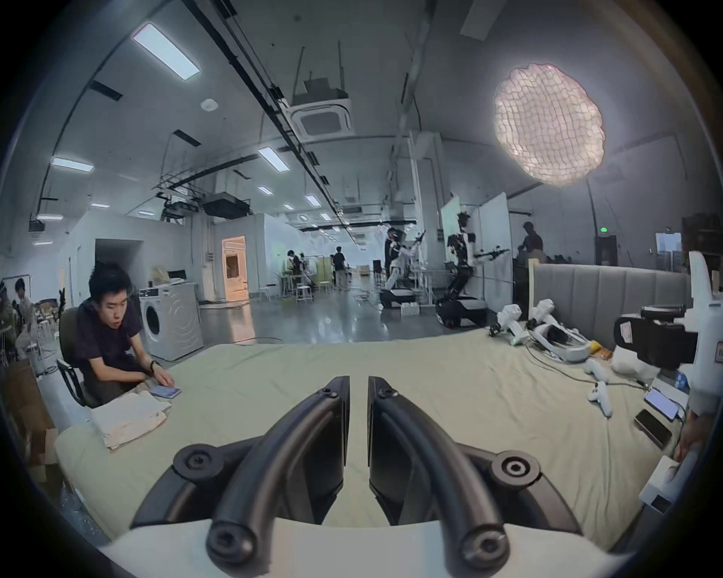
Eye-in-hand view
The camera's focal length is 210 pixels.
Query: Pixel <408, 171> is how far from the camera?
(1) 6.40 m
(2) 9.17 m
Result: 1
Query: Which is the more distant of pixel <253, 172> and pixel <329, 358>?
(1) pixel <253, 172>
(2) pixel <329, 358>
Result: 1
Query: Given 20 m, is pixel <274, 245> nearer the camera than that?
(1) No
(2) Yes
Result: 2
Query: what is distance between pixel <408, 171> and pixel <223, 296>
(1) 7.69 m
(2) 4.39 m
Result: 1
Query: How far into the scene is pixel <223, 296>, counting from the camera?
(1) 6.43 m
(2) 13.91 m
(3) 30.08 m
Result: 1
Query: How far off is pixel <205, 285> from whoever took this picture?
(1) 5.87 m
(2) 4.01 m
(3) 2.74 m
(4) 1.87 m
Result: 1
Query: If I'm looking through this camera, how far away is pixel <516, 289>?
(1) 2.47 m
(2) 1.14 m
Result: 1
